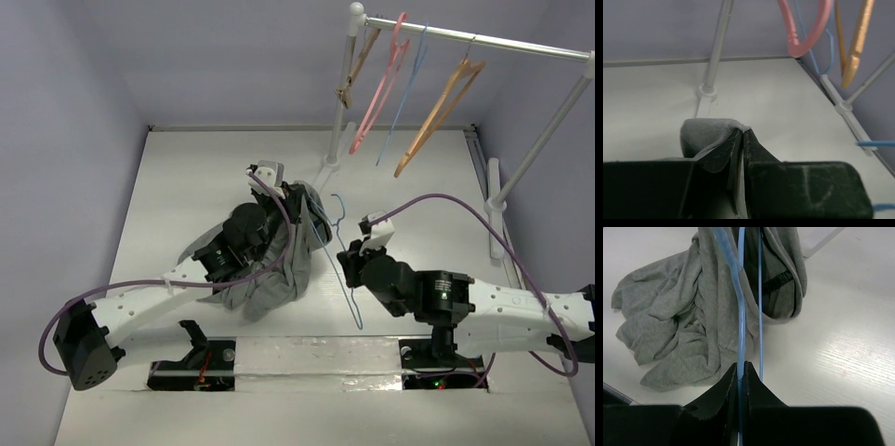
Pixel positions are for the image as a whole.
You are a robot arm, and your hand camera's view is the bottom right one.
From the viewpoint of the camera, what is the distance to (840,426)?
1.23 inches

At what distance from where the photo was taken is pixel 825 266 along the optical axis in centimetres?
40.8

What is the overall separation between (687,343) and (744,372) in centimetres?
27.1

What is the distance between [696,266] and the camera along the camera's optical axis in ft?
1.341

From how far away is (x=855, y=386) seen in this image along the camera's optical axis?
0.330 metres

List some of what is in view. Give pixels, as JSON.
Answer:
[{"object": "hanger", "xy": [741, 316]}]

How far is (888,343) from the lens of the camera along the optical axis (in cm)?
34.0

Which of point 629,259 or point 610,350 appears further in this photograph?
point 629,259

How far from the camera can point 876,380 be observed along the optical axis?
0.326 metres

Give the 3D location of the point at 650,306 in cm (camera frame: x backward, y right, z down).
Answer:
(-43.9, -19.9, -6.1)

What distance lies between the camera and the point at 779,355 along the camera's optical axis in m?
0.371

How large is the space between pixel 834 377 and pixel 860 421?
0.335m

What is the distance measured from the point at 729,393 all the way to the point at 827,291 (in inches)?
13.83

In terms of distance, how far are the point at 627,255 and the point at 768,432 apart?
0.629 meters

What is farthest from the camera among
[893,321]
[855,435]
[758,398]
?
[893,321]

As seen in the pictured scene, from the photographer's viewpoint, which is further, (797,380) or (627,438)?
(797,380)

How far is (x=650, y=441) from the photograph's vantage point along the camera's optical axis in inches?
1.19

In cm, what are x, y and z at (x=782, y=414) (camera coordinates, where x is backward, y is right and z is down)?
(-3.3, 0.5, 1.2)
